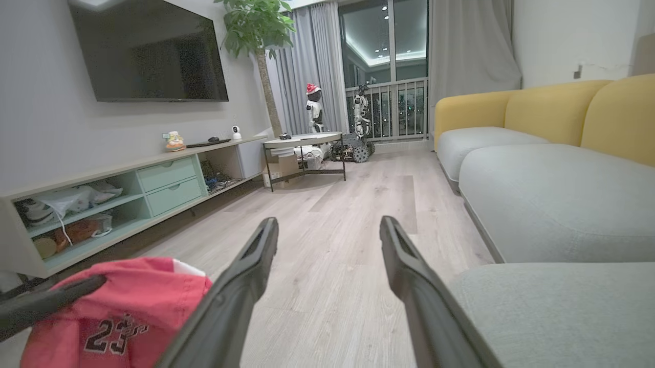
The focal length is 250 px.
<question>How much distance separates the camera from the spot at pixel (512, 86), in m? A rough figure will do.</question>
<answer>2.91 m</answer>
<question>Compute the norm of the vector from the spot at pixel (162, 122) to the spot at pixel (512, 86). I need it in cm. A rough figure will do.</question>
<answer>359 cm</answer>
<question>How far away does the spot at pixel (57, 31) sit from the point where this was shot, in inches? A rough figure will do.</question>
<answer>54 in</answer>
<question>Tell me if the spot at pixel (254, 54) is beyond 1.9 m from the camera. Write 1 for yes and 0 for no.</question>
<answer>1</answer>
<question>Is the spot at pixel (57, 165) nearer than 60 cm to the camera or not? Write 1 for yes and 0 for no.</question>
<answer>0</answer>
